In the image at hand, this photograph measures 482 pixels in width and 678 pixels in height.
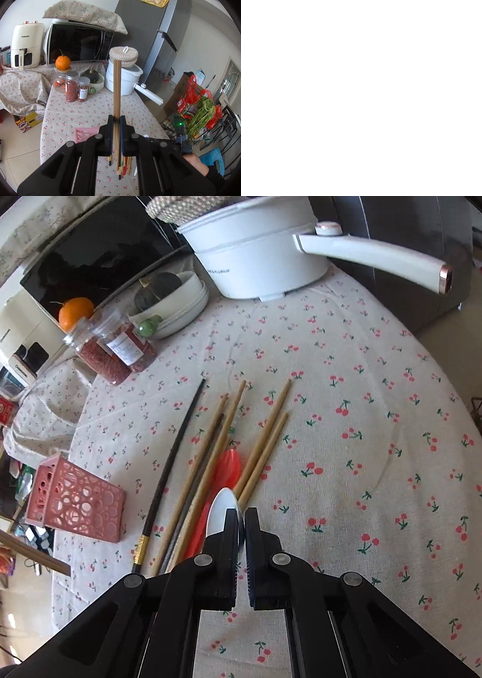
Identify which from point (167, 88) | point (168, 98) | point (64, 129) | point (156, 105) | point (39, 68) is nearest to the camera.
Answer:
point (64, 129)

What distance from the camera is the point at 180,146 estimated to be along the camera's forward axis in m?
0.17

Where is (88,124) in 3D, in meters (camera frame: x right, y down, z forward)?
(-0.118, 0.126, 0.369)

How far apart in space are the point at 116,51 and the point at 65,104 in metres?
0.38

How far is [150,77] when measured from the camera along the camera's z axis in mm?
744

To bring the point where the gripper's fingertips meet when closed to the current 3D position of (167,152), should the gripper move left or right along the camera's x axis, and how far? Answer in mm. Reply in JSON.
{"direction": "right", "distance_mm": 36}

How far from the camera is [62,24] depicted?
31.5cm

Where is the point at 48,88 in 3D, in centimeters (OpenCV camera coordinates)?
(-45.8, -4.2, 49.8)

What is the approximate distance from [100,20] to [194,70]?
280.2 centimetres

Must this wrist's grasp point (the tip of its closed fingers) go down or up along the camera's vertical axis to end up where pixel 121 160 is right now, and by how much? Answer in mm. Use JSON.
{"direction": "down", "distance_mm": 198}

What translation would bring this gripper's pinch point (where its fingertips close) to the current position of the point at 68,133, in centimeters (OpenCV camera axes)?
(-18.6, 11.5, 16.9)

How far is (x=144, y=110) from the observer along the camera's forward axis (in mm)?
556

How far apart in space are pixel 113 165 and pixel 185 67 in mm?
2957

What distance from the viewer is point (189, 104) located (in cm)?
40.6

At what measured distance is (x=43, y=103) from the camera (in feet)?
1.64

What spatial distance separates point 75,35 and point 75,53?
0.388ft

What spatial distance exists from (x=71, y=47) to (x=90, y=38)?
5.32 inches

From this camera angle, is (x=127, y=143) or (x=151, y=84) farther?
(x=151, y=84)

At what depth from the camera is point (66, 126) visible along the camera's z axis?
1.055 feet

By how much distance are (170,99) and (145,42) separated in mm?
877

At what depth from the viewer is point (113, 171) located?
0.24m

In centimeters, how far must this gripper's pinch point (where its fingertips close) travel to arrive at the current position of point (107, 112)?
33.8

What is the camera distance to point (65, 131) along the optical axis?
11.97 inches

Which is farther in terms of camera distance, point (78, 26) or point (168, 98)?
point (168, 98)

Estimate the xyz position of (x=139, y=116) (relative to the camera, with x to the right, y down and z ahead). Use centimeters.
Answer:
(12.8, 12.1, 50.4)

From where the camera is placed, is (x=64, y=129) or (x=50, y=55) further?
(x=50, y=55)

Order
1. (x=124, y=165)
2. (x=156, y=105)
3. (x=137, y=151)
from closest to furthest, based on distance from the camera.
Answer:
(x=137, y=151), (x=124, y=165), (x=156, y=105)
